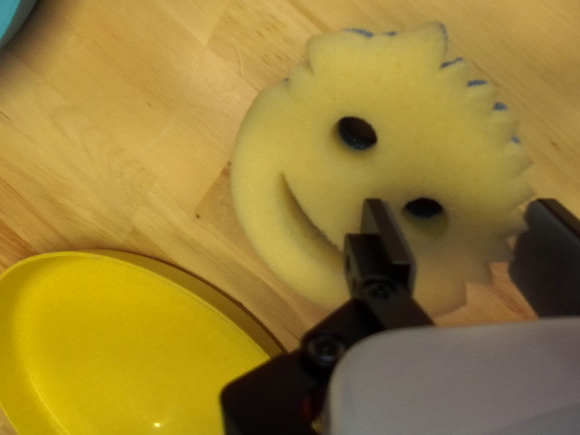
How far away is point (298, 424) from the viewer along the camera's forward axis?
8.3 centimetres

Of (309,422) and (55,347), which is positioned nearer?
(309,422)

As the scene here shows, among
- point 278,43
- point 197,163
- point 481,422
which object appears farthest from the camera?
point 197,163

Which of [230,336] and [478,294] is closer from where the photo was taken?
[478,294]

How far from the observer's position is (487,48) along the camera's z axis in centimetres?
16.1

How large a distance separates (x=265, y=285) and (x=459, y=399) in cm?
17.1

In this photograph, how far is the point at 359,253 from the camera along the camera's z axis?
124 millimetres

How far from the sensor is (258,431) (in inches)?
3.23

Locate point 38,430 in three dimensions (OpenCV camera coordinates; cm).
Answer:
(-19.4, 16.5, 33.8)

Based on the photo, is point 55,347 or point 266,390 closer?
point 266,390

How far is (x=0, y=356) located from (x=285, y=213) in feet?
0.888

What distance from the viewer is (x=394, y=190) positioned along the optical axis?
0.486 feet

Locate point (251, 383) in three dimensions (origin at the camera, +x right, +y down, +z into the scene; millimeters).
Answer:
(-8, 34, 91)

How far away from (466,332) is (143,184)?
0.627ft

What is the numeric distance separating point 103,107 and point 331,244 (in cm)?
13.6

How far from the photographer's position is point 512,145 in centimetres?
13.4

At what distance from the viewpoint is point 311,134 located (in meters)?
0.150

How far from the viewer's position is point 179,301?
252 millimetres

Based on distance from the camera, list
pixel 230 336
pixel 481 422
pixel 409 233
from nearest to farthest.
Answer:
1. pixel 481 422
2. pixel 409 233
3. pixel 230 336

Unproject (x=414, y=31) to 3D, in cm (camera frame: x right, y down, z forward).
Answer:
(3.5, -5.3, 13.1)

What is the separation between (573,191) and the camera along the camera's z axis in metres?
0.171

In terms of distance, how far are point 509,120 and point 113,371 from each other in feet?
0.918

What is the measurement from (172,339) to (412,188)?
184 mm
